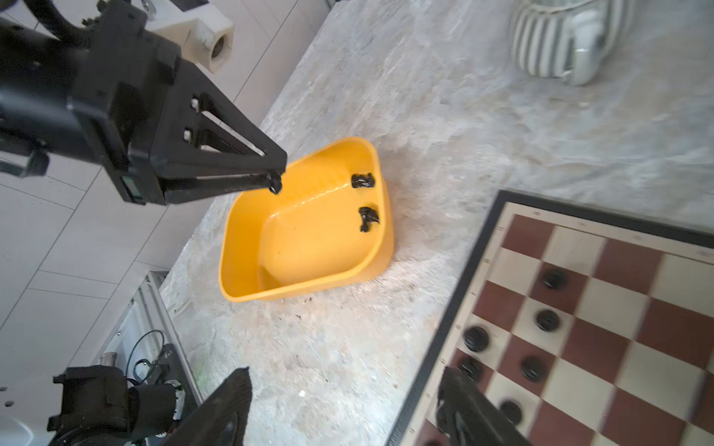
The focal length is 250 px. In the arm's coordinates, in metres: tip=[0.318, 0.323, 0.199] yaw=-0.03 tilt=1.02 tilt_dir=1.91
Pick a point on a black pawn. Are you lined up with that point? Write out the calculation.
Black pawn: at (474, 335)
Where the gripper would land if lowered vertically: (437, 375)
Error right in the image ≈ 0.040 m
Error up in the image ≈ 0.028 m
Image right, in the arm's axes = (cos(yaw), sin(yaw)) = (cos(-0.03), sin(-0.03)) = (1.000, -0.030)
Image up, in the arm's axes = (-sin(yaw), cos(yaw)) = (0.030, 1.000)
Move = error right · image right + error up · image up = 0.040 · (1.000, -0.030) + 0.028 · (0.030, 1.000) = (0.041, 0.027) m
New position = tip + move = (0.318, 0.323) + (0.041, 0.027) = (0.359, 0.350) m
Length of the move = √(0.041² + 0.027²) = 0.049 m
Lined up (within 0.02 m)? 0.049 ≥ 0.02, so no
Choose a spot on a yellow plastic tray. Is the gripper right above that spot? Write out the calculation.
Yellow plastic tray: at (296, 246)
Where the gripper would land if lowered vertically: (437, 375)
Error right in the image ≈ -0.175 m
Error up in the image ≈ 0.160 m
Image right, in the arm's axes = (cos(yaw), sin(yaw)) = (cos(-0.03), sin(-0.03)) = (1.000, -0.030)
Image up, in the arm's axes = (-sin(yaw), cos(yaw)) = (0.030, 1.000)
Move = error right · image right + error up · image up = -0.175 · (1.000, -0.030) + 0.160 · (0.030, 1.000) = (-0.170, 0.165) m
New position = tip + move = (0.318, 0.323) + (-0.170, 0.165) = (0.148, 0.488) m
Length of the move = √((-0.170)² + 0.165²) = 0.237 m
Lined up (within 0.02 m)? 0.237 ≥ 0.02, so no
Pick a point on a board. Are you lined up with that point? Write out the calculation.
Board: at (584, 296)
Where the gripper would land if lowered vertically: (437, 375)
Error right in the image ≈ 0.120 m
Error up in the image ≈ 0.051 m
Image right, in the arm's axes = (cos(yaw), sin(yaw)) = (cos(-0.03), sin(-0.03)) = (1.000, -0.030)
Image up, in the arm's axes = (-sin(yaw), cos(yaw)) = (0.030, 1.000)
Move = error right · image right + error up · image up = 0.120 · (1.000, -0.030) + 0.051 · (0.030, 1.000) = (0.122, 0.047) m
New position = tip + move = (0.318, 0.323) + (0.122, 0.047) = (0.440, 0.370) m
Length of the move = √(0.122² + 0.047²) = 0.131 m
Lined up (within 0.02 m)? 0.131 ≥ 0.02, so no
